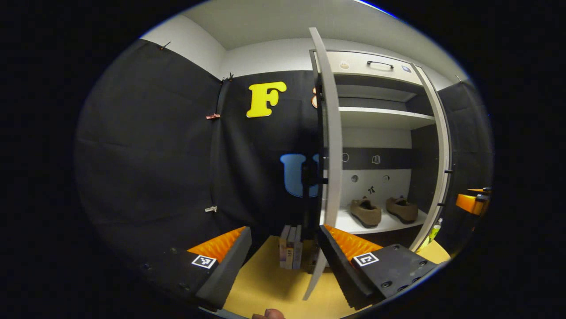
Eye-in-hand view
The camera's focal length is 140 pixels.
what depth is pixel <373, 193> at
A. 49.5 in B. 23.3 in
B

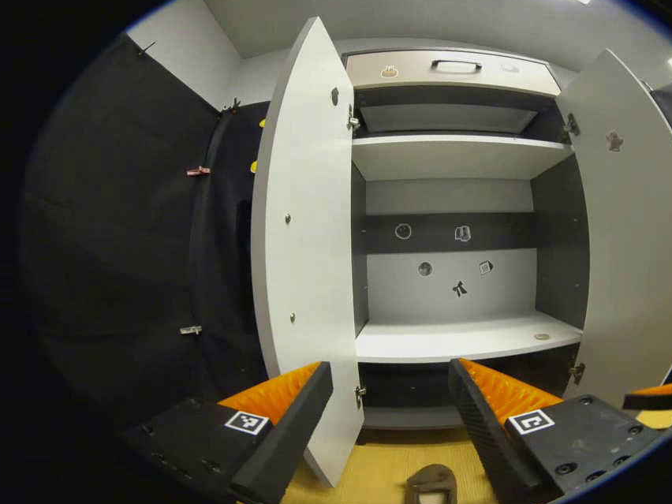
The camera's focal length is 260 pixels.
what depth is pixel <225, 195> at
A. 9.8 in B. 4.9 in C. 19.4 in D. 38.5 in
D

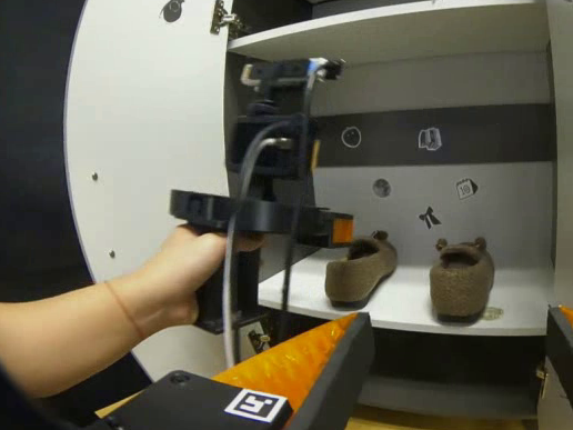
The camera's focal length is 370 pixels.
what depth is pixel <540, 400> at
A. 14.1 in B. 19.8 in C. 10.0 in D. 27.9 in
A

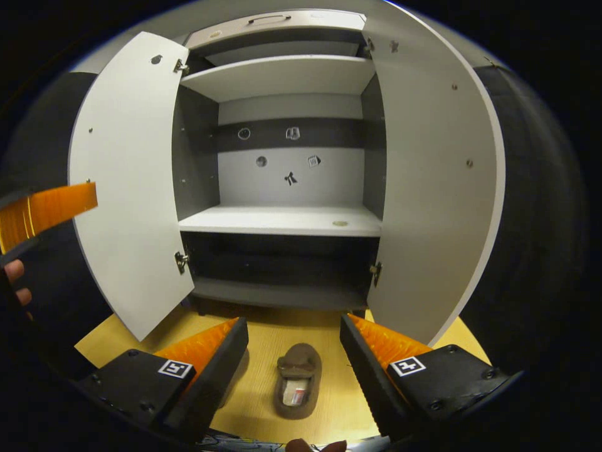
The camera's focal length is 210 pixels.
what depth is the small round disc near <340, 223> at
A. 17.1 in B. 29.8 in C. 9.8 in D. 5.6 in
A

